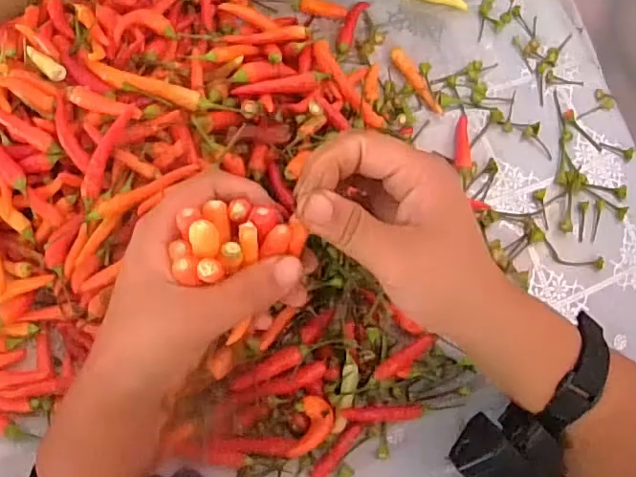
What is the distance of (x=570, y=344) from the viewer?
0.289 m

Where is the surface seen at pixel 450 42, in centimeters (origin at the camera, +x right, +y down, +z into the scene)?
(11.2, -15.2, 45.2)

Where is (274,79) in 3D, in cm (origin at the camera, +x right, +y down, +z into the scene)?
(-2.9, -10.8, 39.2)

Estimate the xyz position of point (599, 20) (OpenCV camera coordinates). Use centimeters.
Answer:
(51.9, -34.4, 90.6)

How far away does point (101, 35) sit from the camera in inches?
14.85

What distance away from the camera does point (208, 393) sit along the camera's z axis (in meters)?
0.344

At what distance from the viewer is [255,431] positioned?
0.339m

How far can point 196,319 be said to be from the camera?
25.8cm

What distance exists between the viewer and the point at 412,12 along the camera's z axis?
0.462 m

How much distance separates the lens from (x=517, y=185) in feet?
1.347

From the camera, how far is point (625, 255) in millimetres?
392

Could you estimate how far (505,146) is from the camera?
1.379 feet
